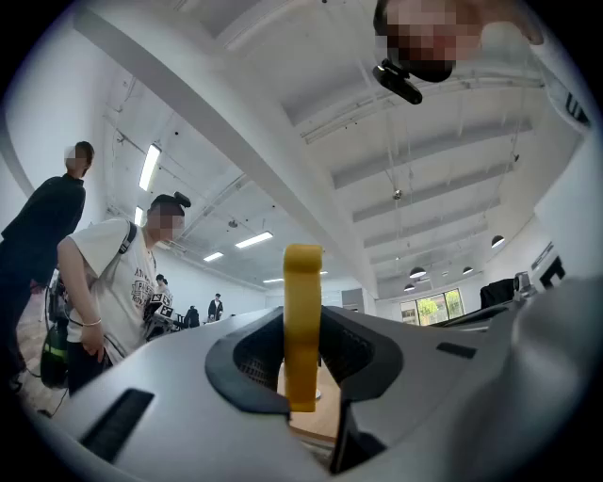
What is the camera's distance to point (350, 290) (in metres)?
5.655

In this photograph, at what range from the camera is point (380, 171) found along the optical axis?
2342 mm

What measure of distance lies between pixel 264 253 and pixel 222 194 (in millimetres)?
3270

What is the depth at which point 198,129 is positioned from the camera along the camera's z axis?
723mm

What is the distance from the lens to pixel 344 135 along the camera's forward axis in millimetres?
2010

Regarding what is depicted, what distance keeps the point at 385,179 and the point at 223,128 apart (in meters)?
3.215

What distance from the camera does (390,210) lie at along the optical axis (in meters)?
3.343

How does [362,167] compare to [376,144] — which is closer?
[376,144]

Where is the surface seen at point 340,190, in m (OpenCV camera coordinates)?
(0.946, -1.120, 3.145)

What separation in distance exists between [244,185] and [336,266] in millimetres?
5161

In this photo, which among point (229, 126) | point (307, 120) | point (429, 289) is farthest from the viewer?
point (429, 289)

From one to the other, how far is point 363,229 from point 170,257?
6.943 m

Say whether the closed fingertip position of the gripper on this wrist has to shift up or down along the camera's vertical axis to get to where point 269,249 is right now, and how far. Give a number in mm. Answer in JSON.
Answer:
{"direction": "down", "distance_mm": 392}

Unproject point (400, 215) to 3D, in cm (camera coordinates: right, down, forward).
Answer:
(289.5, -67.5, 355.0)

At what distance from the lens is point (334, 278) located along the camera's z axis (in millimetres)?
6249

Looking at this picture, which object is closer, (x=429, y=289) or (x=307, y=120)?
(x=307, y=120)

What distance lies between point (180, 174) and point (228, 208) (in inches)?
56.68

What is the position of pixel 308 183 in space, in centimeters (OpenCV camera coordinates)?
(10.4, -67.1, 164.4)

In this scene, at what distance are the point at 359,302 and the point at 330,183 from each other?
491.0 cm

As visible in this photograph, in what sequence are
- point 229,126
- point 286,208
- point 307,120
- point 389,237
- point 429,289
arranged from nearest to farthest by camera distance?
point 229,126, point 286,208, point 307,120, point 389,237, point 429,289

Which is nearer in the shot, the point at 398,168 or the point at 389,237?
the point at 398,168

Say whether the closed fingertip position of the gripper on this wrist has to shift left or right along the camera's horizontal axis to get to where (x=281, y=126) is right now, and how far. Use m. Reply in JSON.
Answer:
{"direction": "left", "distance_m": 0.227}

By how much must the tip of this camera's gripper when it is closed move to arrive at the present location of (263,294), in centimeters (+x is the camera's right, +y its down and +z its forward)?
(-194.7, 290.5, 700.7)

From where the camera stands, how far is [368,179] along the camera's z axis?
281.8cm

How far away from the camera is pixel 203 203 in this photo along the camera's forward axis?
3122 millimetres

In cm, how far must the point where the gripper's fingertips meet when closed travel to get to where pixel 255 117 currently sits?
152.1

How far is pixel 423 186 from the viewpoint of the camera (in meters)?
2.758
